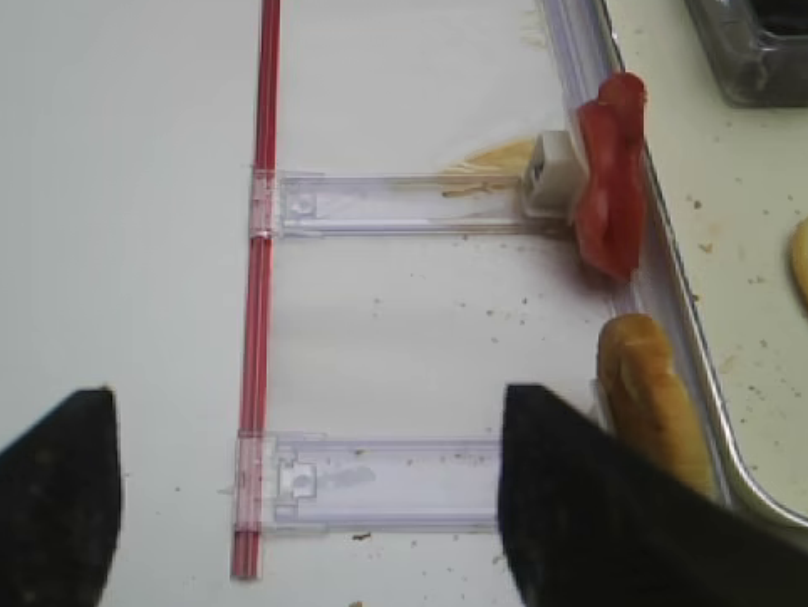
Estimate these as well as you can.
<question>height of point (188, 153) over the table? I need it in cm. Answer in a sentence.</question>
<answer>Measured up from the table, point (188, 153) is at 0.0 cm.</answer>
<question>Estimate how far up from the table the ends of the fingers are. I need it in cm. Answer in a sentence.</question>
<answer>The fingertips are 21.2 cm off the table.</answer>
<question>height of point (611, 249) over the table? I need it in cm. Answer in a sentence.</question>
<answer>Relative to the table, the height of point (611, 249) is 3.1 cm.</answer>
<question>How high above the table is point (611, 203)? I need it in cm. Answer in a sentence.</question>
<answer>Relative to the table, the height of point (611, 203) is 4.9 cm.</answer>
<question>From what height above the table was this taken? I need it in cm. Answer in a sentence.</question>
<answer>The lens's height over the table is 32.9 cm.</answer>
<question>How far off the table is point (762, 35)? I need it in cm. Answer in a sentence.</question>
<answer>Point (762, 35) is 4.4 cm above the table.</answer>
